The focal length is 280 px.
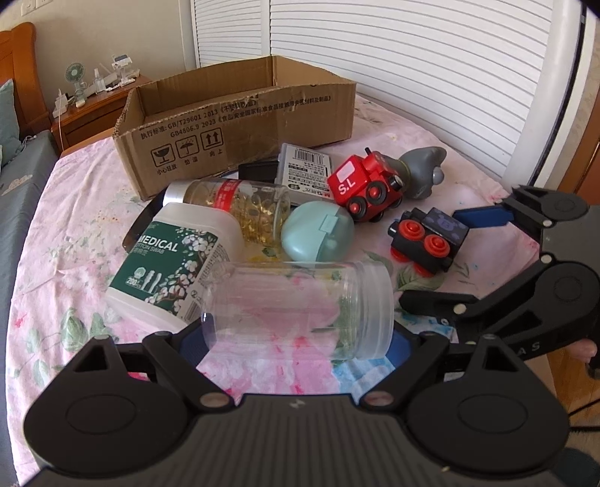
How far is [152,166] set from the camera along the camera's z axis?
0.222 metres

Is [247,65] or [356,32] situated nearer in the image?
[247,65]

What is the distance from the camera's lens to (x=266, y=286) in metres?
0.119

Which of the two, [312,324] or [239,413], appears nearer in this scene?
[239,413]

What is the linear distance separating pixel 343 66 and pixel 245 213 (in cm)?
57.7

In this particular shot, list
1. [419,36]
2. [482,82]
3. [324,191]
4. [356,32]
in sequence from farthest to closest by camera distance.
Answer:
[356,32] > [419,36] > [482,82] > [324,191]

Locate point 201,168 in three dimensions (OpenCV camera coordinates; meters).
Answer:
(-0.092, -0.080, 0.251)

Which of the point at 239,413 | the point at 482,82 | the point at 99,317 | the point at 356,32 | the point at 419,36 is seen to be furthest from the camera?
the point at 356,32

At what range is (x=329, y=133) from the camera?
0.948 ft

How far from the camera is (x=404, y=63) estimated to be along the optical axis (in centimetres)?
43.2

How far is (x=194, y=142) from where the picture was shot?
227 millimetres

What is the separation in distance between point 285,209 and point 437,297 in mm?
119

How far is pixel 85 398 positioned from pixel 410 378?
0.087 meters

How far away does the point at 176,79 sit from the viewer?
0.356 m

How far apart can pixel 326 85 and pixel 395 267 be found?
0.189 m

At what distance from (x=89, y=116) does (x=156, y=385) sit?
1185mm

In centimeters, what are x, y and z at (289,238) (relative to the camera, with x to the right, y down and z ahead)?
(-0.5, -0.9, 18.9)

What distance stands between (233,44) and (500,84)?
982 millimetres

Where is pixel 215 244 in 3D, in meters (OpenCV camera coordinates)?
(-0.047, -0.004, 0.158)

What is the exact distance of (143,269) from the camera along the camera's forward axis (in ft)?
0.467

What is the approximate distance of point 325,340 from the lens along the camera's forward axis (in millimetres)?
115

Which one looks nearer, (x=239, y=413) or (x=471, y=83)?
(x=239, y=413)

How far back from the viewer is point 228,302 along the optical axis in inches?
4.57
